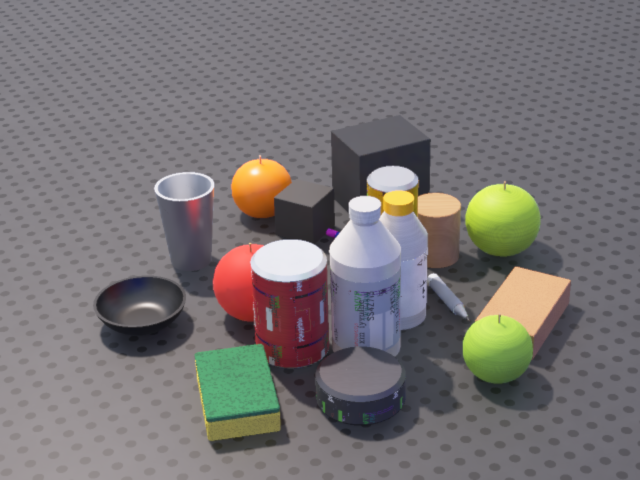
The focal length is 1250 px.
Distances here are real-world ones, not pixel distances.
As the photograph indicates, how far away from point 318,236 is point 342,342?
0.236 meters

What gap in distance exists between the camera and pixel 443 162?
5.283 ft

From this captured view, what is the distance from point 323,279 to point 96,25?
3.326 ft

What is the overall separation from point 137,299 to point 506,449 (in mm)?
439

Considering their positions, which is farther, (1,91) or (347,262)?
(1,91)

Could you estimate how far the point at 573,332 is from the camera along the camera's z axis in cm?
128.0

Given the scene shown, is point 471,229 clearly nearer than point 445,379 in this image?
No

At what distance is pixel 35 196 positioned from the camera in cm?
156.1

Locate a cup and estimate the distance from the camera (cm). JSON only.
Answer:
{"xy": [187, 218], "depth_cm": 135.8}

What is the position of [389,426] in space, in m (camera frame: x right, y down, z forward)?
(0.064, 0.173, 1.159)

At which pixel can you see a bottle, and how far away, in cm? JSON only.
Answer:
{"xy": [365, 281], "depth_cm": 118.8}

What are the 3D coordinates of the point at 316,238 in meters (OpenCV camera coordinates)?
(-0.004, -0.002, 1.443)

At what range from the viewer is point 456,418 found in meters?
1.166

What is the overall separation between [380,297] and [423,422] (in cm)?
12.6

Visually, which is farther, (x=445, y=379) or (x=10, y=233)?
(x=10, y=233)

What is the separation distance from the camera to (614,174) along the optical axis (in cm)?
157.0

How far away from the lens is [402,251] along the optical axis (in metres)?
1.243

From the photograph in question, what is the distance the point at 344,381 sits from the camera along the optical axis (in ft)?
3.813

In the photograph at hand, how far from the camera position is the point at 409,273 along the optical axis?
125.8cm
